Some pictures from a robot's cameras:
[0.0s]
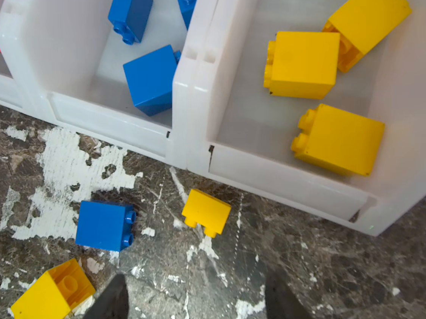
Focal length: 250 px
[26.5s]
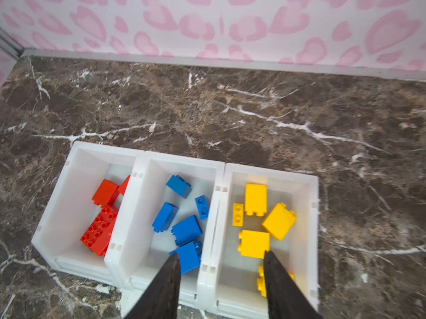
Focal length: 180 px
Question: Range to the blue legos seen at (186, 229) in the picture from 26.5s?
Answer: 0.285 meters

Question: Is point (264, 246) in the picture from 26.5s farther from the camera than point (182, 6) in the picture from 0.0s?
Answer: yep

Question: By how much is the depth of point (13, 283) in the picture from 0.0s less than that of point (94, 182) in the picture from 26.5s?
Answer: 0.113 meters

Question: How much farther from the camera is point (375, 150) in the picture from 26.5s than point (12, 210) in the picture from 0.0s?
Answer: 0.080 meters

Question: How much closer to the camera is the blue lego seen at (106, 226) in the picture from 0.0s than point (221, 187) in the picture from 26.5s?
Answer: 0.044 meters

